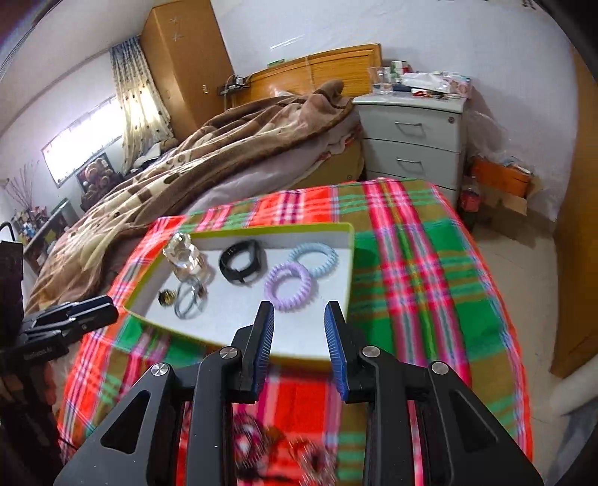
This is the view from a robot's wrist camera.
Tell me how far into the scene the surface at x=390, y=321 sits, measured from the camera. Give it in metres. 0.185
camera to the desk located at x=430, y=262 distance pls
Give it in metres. 0.215
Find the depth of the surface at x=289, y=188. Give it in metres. 0.707
